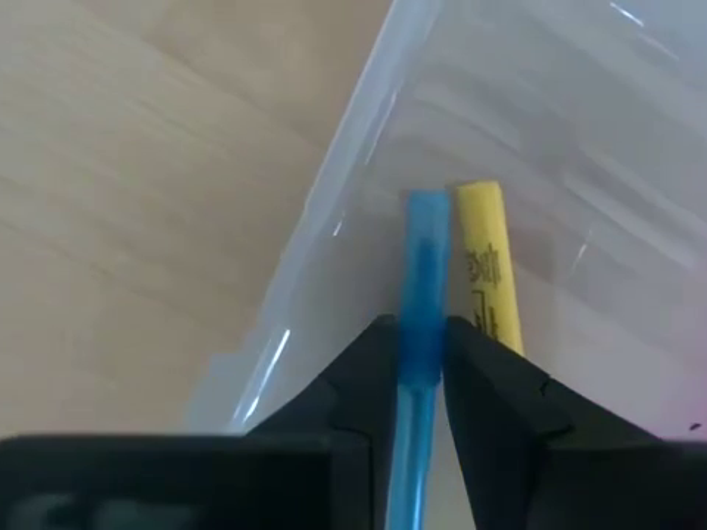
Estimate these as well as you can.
The depth of the yellow pencil near (485, 273) is 98 millimeters.
The camera depth at the blue pen near (424, 265) is 99 millimeters.
The spot at pixel (557, 367) sits 111 millimeters from the camera.
Looking at the spot at pixel (340, 420) and the spot at pixel (338, 278), the camera sits closer to the spot at pixel (340, 420).
The yellow pencil near (485, 273) lies at a distance from the blue pen near (424, 265) of about 13 millimeters.
From the camera, the spot at pixel (609, 371) is more distant than the spot at pixel (374, 336) by 22 millimeters.
The spot at pixel (445, 293) lies at roughly 101 millimeters from the camera.
The z-distance from the camera to the spot at pixel (436, 100) is 98 millimeters.
